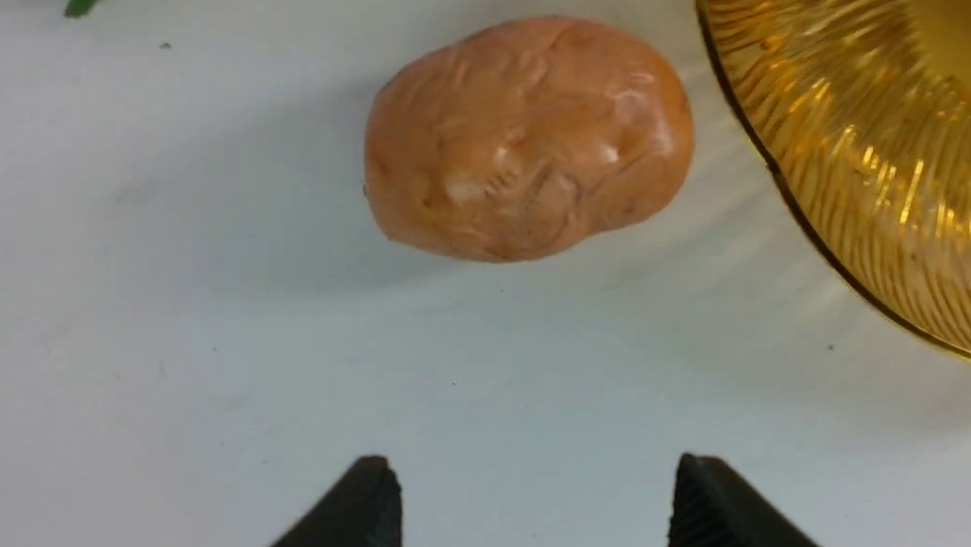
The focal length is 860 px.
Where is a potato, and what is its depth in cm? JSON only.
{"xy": [532, 126], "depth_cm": 22.5}
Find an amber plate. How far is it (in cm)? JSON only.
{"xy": [917, 67], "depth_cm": 27.4}
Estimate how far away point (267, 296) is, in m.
0.29
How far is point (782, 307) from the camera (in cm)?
28.2
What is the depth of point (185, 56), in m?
0.29
